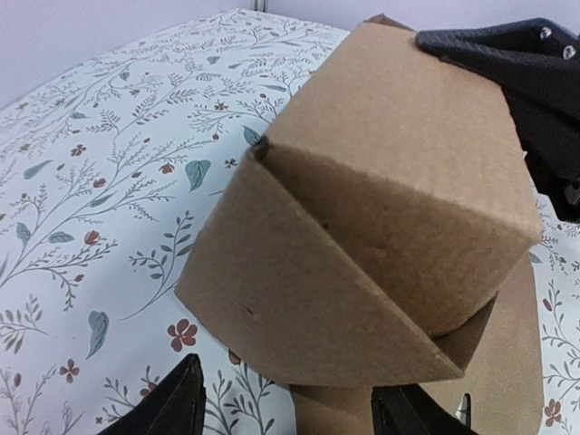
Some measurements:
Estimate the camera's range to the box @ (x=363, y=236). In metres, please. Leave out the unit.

0.056

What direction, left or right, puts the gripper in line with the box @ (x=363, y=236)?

right

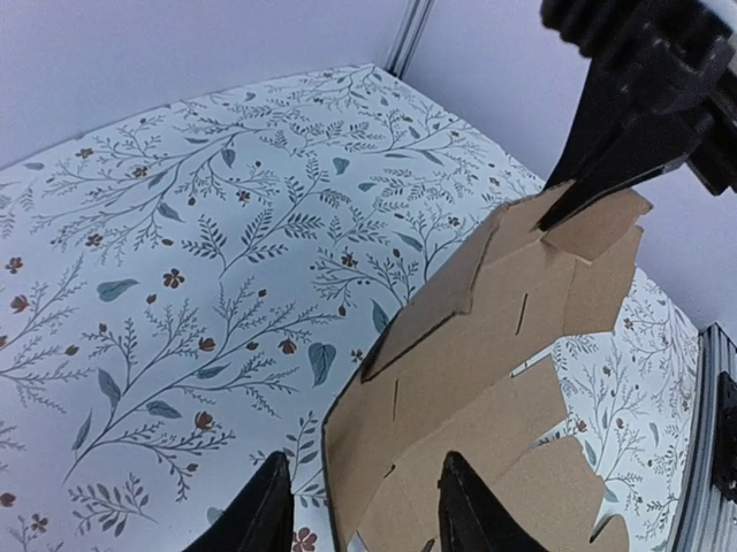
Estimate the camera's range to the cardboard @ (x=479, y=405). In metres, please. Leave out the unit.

0.271

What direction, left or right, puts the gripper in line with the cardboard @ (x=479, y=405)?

right

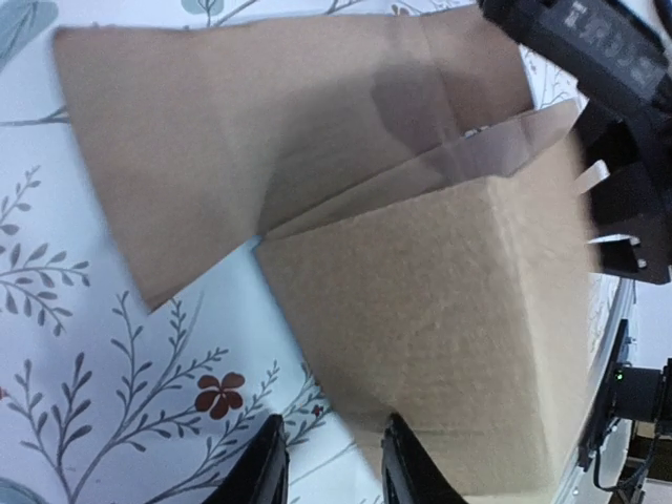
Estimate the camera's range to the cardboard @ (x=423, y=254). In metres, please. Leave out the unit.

0.068

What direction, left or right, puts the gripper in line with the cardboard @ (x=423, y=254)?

right

